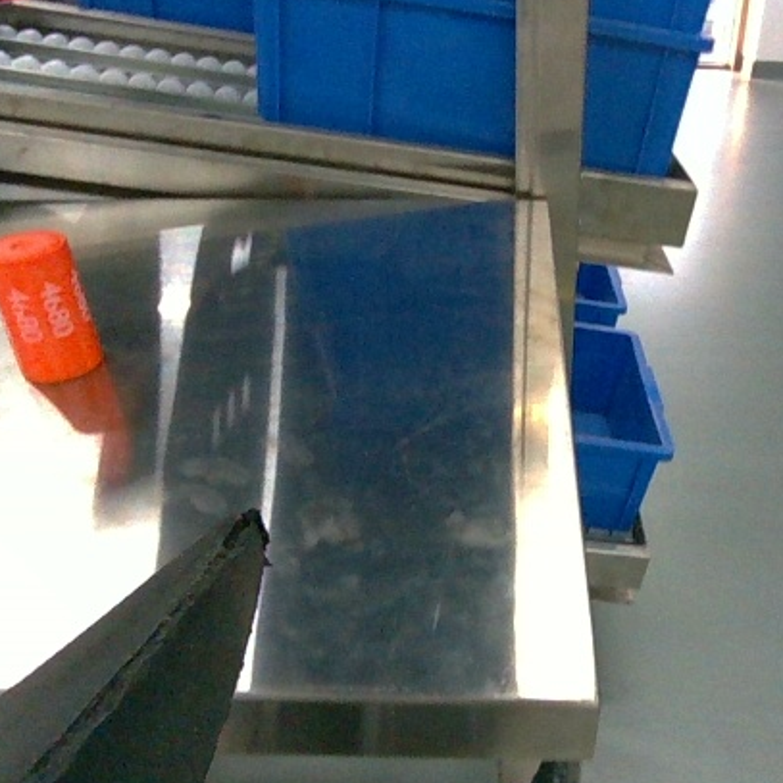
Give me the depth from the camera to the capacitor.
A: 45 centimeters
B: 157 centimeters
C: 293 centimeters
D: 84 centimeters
A

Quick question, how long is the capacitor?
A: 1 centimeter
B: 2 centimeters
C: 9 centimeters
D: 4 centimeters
C

